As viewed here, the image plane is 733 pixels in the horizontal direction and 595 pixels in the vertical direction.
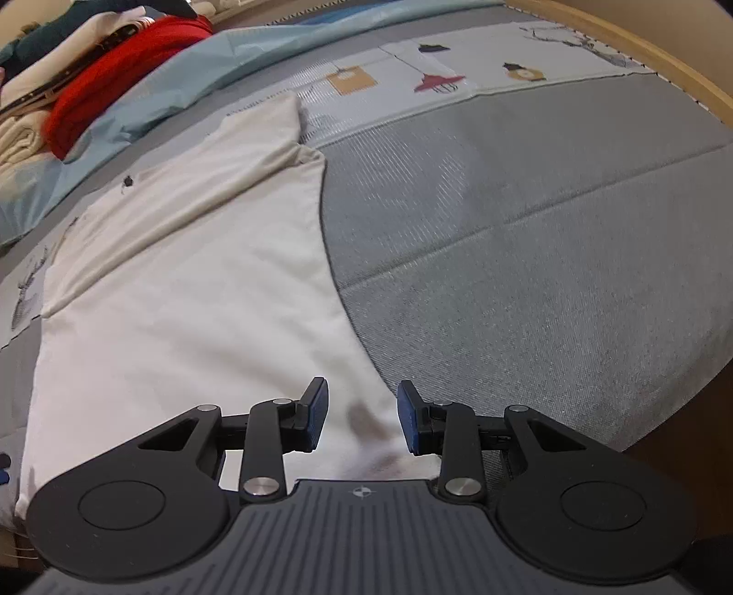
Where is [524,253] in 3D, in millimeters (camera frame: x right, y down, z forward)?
(115, -39, 225)

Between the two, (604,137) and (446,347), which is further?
(604,137)

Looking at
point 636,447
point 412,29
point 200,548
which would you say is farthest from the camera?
point 412,29

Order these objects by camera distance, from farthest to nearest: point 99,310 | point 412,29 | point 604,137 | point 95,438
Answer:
point 412,29, point 99,310, point 604,137, point 95,438

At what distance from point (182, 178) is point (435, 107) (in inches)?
13.38

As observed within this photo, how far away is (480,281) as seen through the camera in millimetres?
223

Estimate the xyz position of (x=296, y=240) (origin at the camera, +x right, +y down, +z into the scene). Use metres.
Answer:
(-0.058, -0.057, 0.284)

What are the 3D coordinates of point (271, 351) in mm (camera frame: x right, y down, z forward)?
(-64, 31, 233)

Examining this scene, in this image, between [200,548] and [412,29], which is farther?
[412,29]

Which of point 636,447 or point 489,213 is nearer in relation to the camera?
point 636,447

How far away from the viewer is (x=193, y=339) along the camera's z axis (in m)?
0.26

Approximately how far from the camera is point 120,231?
1.233ft

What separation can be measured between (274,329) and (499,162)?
9.68 inches

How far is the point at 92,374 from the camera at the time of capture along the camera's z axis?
273 mm

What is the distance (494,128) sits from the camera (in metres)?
0.31

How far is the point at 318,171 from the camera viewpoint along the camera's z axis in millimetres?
329

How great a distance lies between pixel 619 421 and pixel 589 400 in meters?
0.03

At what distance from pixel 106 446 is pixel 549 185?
0.46 m

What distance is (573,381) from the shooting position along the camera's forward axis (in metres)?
0.17

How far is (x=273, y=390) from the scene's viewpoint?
21.8cm

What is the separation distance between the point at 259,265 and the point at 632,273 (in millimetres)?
298

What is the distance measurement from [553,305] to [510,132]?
0.21 m

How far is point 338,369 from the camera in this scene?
0.21m
